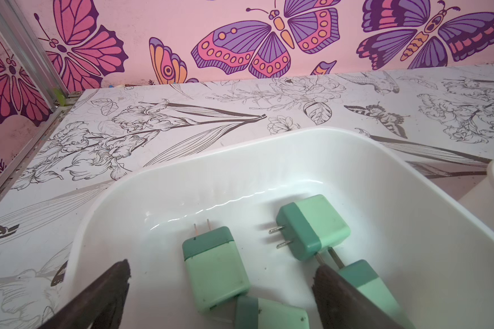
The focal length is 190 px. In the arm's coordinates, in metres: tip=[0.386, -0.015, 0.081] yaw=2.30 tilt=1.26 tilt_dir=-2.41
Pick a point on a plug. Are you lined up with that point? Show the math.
Plug: pixel (214, 266)
Going straight down, the gripper lands at: (223, 299)
Error right in the picture ≈ -0.007 m
Error up in the picture ≈ 0.019 m
Picture right, in the arm's axes = (cos(yaw), sin(yaw)) = (cos(2.30), sin(2.30)) = (-0.666, 0.746)
Picture up, in the arm's axes = (-sin(yaw), cos(yaw)) = (-0.746, -0.666)
Move = error right × picture right + error up × picture up = -0.007 × (-0.666, 0.746) + 0.019 × (-0.746, -0.666) = (-0.010, -0.018) m
Target = tip + move = (0.386, -0.015) + (-0.010, -0.018) = (0.376, -0.033) m
Length of the move = √((-0.010)² + (-0.018)²) = 0.021 m
Lined up (within 0.02 m)? 0.021 ≥ 0.02, so no
